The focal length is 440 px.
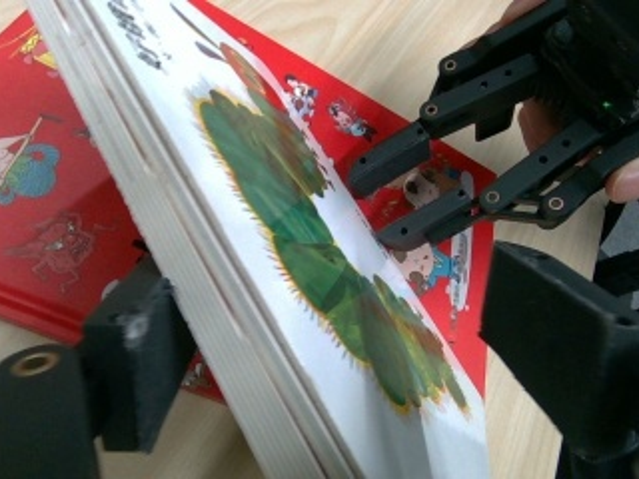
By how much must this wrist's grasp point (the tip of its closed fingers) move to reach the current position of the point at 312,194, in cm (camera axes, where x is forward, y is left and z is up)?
(3.4, 0.8, 2.3)

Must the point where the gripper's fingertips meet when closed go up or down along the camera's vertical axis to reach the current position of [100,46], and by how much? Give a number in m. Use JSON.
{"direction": "up", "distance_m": 0.042}

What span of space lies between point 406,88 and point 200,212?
22.9 centimetres

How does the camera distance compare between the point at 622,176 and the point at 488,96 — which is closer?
the point at 622,176

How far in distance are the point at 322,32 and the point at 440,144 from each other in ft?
0.33

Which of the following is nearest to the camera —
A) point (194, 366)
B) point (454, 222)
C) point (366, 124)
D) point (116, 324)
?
point (116, 324)

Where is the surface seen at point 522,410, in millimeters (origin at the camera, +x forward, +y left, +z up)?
(217, -100, -85)

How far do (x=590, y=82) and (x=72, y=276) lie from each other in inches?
7.88

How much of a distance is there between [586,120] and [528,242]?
114 millimetres

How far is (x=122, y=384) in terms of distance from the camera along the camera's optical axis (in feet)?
0.21

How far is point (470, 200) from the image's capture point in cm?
17.3

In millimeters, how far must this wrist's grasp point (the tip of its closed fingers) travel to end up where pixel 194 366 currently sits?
71

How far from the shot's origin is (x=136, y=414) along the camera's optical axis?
0.06 m

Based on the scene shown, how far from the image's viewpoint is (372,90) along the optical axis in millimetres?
263

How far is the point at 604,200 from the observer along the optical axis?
332 millimetres

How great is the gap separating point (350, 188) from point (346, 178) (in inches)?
0.65

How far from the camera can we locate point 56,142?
0.16 m

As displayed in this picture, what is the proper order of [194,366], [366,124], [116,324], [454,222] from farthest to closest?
[366,124] > [454,222] > [194,366] > [116,324]

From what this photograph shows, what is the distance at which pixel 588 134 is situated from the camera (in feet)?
0.55

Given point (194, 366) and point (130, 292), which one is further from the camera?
point (194, 366)

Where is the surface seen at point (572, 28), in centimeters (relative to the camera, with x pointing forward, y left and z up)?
(17.5, -10.0, 8.4)

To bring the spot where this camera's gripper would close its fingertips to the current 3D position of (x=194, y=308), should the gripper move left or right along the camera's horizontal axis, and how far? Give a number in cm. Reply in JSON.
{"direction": "left", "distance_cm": 2.6}

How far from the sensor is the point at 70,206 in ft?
0.49

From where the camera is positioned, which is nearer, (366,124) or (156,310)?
(156,310)

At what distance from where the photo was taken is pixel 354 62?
26.6 cm

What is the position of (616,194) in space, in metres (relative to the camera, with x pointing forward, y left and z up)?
(0.163, -0.110, 0.017)

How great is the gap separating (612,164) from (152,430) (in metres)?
0.17
